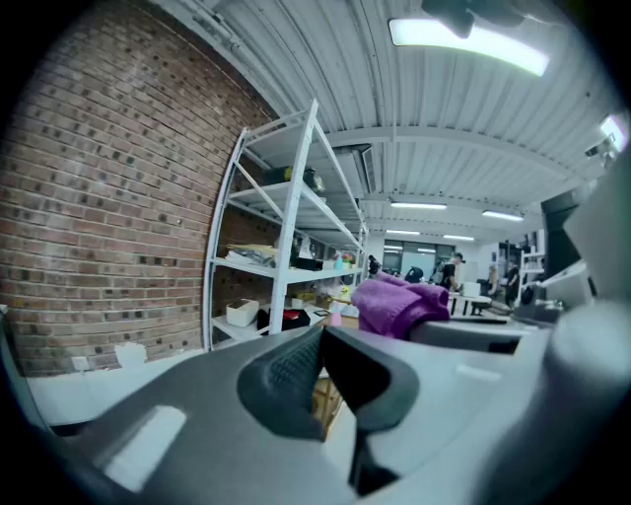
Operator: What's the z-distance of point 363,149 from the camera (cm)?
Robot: 173.7 centimetres
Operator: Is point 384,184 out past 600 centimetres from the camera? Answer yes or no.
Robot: no
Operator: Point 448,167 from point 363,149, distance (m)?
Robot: 1.554 metres
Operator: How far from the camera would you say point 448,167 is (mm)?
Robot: 1821 millimetres
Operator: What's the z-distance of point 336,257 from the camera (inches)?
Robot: 65.8 inches
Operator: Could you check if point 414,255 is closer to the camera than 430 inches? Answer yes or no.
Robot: yes
